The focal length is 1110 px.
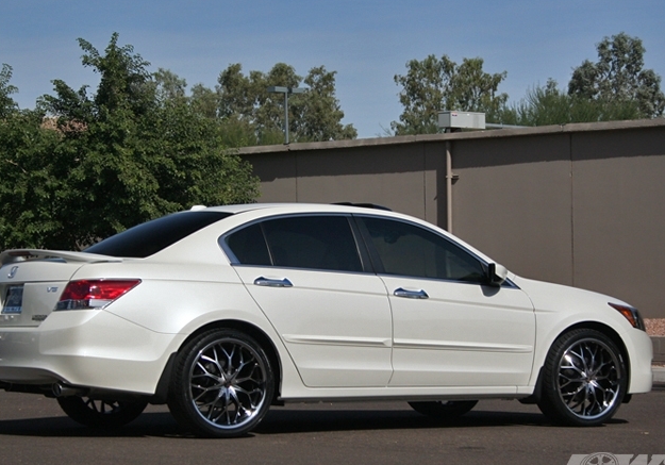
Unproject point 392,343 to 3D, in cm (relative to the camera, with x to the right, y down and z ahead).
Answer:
(43, 81, 806)

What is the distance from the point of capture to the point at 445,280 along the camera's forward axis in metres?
8.46

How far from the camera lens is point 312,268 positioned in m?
8.02

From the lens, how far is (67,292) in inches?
284

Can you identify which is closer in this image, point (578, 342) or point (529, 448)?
point (529, 448)

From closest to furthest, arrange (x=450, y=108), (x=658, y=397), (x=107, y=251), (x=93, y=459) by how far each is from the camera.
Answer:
(x=93, y=459)
(x=107, y=251)
(x=658, y=397)
(x=450, y=108)

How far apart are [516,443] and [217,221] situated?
261cm

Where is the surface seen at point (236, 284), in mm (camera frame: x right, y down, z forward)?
(-658, 358, 7596)

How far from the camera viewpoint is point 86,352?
7.07 meters

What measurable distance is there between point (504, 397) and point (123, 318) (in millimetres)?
3089

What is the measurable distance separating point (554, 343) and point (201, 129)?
453 inches

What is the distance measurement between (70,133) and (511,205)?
26.0 ft

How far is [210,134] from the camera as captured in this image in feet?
63.7

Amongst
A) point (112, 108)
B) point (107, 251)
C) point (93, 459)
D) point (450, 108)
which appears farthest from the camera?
point (450, 108)

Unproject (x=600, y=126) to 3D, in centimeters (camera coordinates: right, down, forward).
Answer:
(460, -183, 1899)

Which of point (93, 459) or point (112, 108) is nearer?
point (93, 459)

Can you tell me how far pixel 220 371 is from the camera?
293 inches

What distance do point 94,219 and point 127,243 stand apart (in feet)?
34.7

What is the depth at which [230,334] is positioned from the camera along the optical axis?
748 cm

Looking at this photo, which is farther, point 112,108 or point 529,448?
point 112,108

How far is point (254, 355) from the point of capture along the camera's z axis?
754 cm

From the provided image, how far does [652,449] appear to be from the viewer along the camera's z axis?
7.27 m

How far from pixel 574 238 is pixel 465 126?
150 inches
